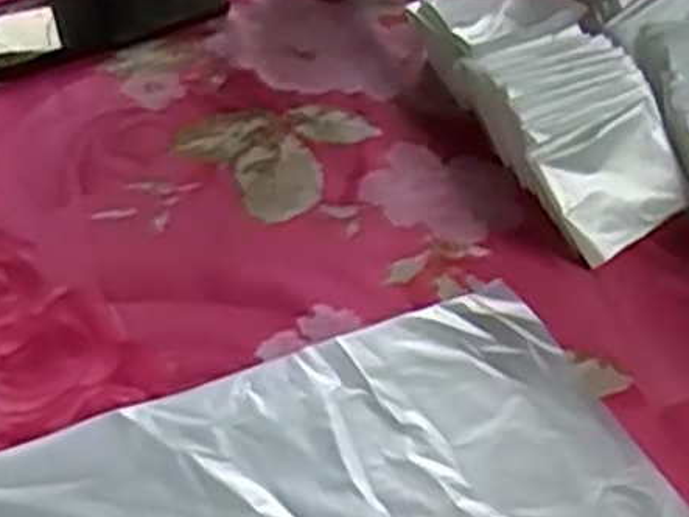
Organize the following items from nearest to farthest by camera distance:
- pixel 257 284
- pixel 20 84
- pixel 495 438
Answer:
pixel 495 438 < pixel 257 284 < pixel 20 84

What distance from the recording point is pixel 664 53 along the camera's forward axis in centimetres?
58.5

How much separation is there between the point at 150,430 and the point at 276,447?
2.08 inches

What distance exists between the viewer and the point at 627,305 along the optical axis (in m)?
0.50

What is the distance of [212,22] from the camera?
64.0cm

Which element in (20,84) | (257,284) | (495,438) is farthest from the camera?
(20,84)

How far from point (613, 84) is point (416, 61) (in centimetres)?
13.0

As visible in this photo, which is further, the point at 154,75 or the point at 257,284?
the point at 154,75

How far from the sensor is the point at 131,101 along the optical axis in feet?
1.90

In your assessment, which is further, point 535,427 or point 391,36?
point 391,36

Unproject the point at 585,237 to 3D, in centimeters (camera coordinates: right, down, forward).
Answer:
(12.2, -1.1, 51.2)

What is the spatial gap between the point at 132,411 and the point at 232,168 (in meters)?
0.17

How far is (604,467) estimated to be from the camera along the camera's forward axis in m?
0.42

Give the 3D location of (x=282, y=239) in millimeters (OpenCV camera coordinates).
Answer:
(-32, -10, 519)

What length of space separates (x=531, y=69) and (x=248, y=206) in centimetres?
17.4

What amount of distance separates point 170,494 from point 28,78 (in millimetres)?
301

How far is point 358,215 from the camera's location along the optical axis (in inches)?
21.02

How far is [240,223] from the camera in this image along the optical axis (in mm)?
524

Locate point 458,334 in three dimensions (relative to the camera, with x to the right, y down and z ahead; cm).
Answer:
(5.3, 3.5, 47.2)

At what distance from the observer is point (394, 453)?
1.389 feet

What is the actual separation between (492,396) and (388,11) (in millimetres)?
306

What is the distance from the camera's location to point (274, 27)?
0.64 meters

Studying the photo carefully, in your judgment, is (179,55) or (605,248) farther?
(179,55)
